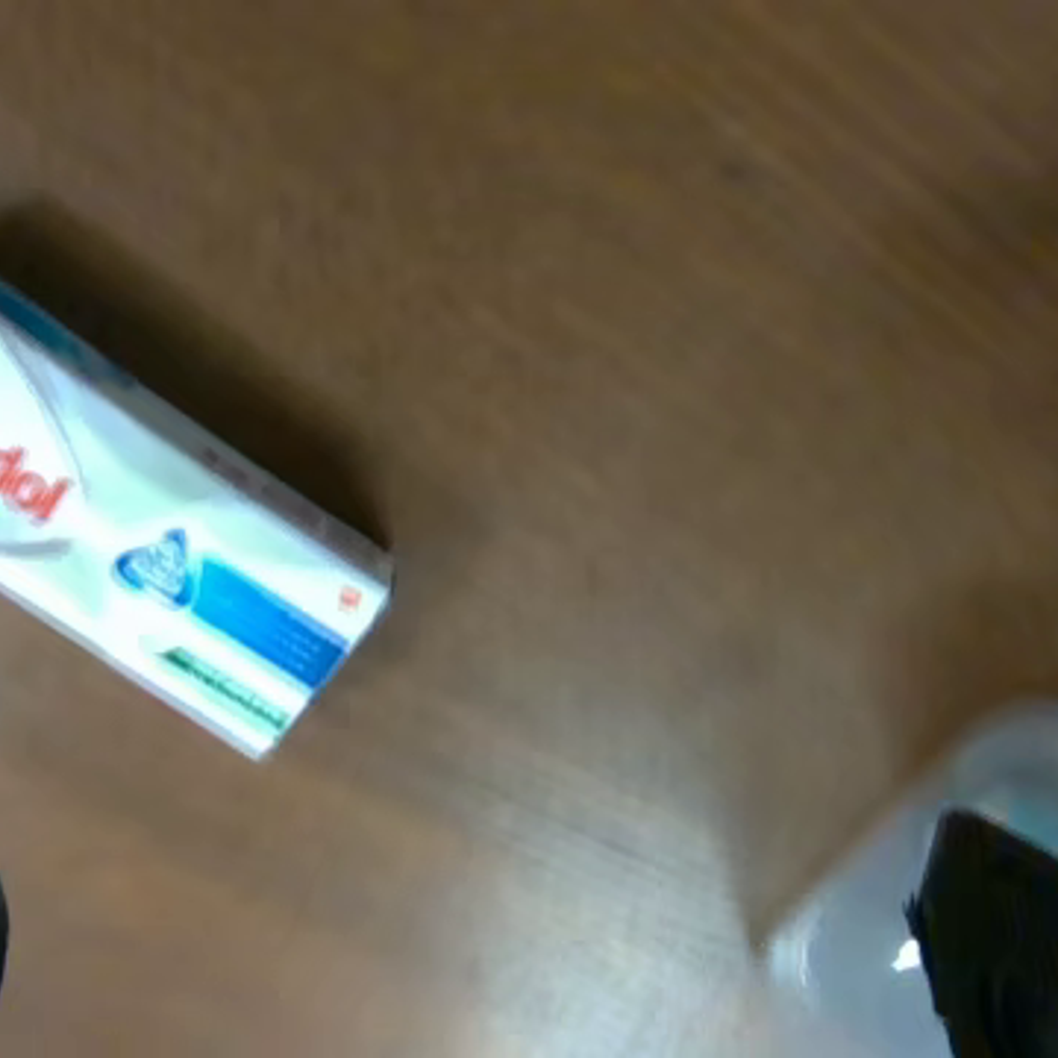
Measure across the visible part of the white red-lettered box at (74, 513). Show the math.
True span ≈ 5.2 cm
Endpoints: (18, 602), (152, 394)
Span in pixels = √((152 - 18)² + (602 - 394)²) = 247 px
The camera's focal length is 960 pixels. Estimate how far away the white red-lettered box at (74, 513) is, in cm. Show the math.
Distance from the camera = focal length × true span / span in pixels = 960 × 5.2 / 247 = 20.2 cm
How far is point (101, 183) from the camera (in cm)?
20.0
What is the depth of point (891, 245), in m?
0.203
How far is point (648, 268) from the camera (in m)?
0.204
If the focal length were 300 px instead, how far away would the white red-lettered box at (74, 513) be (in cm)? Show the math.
Distance from the camera = focal length × true span / span in pixels = 300 × 5.2 / 247 = 6.3 cm
